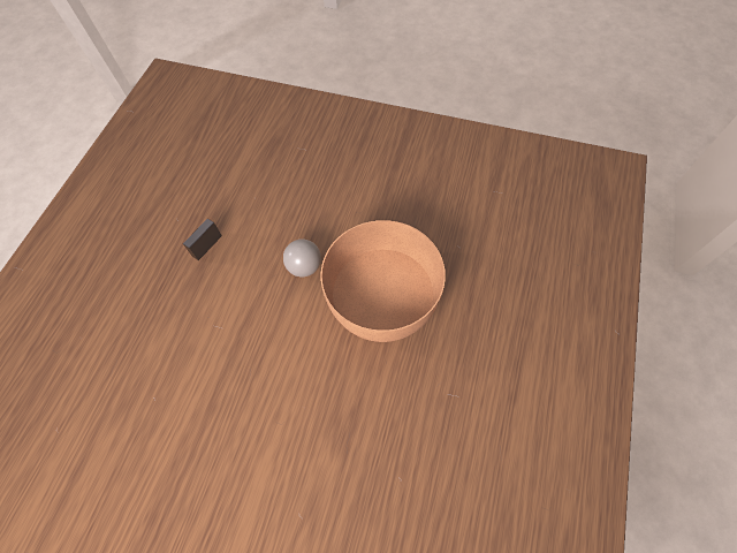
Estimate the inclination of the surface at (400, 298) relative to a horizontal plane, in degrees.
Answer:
0
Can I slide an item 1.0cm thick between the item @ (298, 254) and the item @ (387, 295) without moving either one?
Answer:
Yes
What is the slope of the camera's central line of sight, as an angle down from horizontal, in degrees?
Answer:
63
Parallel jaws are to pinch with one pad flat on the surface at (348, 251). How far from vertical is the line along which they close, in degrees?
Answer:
79
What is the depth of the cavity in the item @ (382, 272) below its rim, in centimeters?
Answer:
7.1
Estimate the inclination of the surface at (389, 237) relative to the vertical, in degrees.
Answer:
8
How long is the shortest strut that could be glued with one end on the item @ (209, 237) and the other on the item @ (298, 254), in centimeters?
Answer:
13.0
